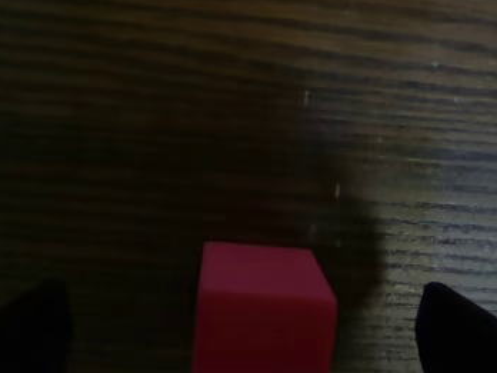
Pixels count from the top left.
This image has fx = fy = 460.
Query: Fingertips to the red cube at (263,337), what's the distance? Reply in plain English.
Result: The red cube at (263,337) sits 12 mm from the gripper's fingertips.
